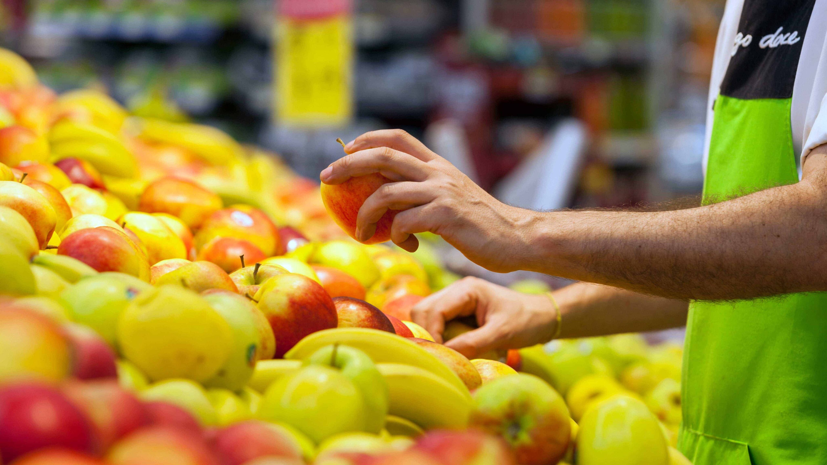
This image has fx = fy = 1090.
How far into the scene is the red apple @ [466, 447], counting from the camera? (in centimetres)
Estimated at 69.3 centimetres.
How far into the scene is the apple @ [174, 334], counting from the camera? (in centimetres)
Estimated at 76.1 centimetres.
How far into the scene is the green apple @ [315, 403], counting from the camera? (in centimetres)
Estimated at 74.6 centimetres.
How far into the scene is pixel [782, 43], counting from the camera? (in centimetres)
Estimated at 113.2 centimetres.
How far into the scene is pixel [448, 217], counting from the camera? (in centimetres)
Estimated at 98.8 centimetres.
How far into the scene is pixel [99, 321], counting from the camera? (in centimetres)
Estimated at 78.5 centimetres.
